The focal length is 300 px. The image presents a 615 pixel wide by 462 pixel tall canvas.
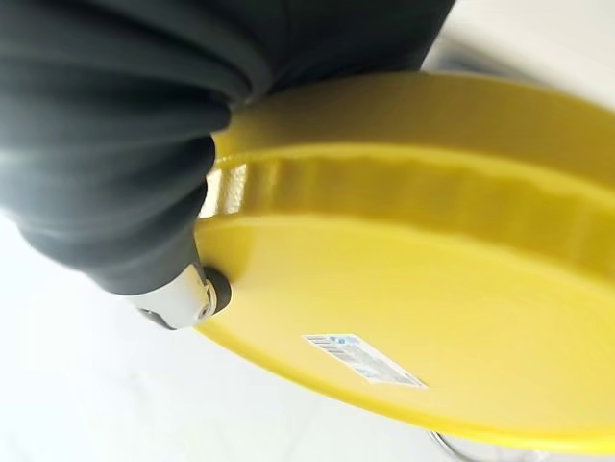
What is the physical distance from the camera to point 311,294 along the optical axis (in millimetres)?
112

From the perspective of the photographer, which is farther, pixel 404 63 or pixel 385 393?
pixel 385 393

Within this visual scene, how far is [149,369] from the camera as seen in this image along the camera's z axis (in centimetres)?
57.3

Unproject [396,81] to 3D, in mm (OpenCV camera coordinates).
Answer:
(23, -37, 68)

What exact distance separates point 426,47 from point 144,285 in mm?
91

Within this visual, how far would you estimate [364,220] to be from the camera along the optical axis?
0.205ft

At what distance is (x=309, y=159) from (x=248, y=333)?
0.415 ft

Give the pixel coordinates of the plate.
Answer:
[413, 290]

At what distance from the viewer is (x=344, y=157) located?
6.4 cm

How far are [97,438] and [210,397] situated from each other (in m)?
0.22

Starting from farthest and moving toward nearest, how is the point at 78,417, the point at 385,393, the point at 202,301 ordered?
1. the point at 78,417
2. the point at 385,393
3. the point at 202,301

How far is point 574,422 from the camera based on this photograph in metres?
0.14

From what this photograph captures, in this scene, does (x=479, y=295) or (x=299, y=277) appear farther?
(x=299, y=277)

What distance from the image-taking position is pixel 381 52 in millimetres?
75

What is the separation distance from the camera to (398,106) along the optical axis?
6.5 centimetres

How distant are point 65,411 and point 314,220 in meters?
0.72

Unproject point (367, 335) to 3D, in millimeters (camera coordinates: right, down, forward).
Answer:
(31, 37, 127)

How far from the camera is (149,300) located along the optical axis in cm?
8.5
